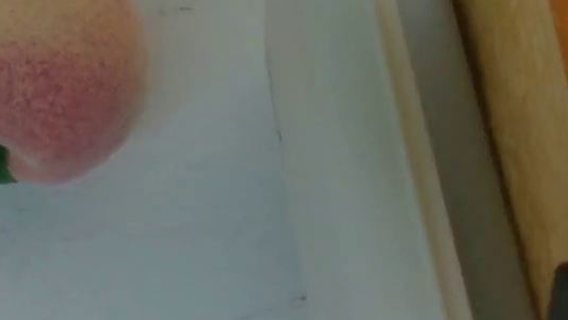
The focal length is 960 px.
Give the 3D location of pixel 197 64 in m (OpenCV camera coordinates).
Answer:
(-0.029, -0.032, 0.325)

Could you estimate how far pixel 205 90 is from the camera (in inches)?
12.70

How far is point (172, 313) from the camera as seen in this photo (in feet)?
1.003

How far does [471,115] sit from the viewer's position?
14.8 centimetres

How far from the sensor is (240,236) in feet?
1.024

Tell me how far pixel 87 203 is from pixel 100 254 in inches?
0.67

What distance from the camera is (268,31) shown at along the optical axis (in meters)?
0.302

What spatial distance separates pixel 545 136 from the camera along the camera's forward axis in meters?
0.125

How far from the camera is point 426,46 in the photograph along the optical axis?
0.149 meters

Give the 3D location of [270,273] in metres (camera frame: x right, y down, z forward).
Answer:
(-0.004, 0.036, 0.311)

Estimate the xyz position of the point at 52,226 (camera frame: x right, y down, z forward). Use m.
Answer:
(-0.073, 0.021, 0.310)

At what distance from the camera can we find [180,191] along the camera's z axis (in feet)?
1.032

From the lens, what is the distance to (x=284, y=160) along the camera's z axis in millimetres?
303
